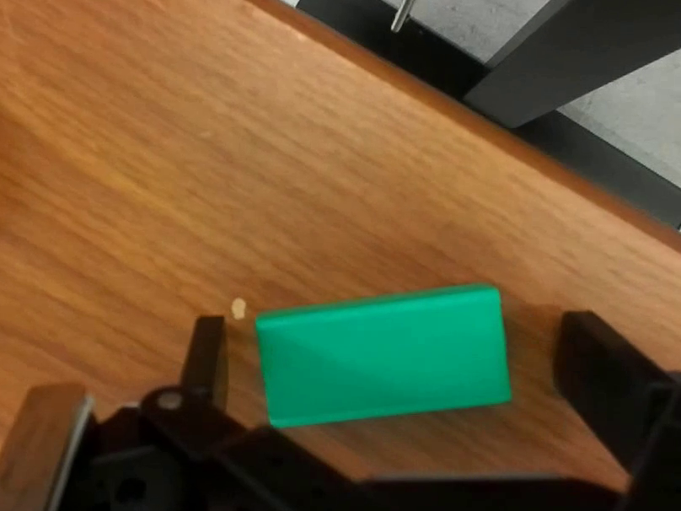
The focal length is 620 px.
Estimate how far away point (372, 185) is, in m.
0.167
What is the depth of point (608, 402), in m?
0.140
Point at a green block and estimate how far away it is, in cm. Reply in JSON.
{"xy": [389, 355], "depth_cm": 15.2}
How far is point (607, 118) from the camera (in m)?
0.950
